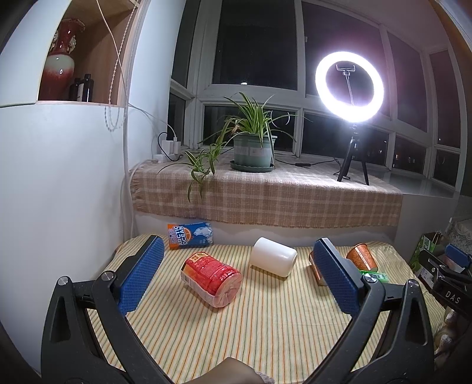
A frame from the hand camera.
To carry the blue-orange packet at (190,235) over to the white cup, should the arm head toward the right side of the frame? Yes
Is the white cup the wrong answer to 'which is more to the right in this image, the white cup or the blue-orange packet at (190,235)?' No
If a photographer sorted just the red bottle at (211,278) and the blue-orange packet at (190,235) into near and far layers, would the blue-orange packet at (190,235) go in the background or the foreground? The background
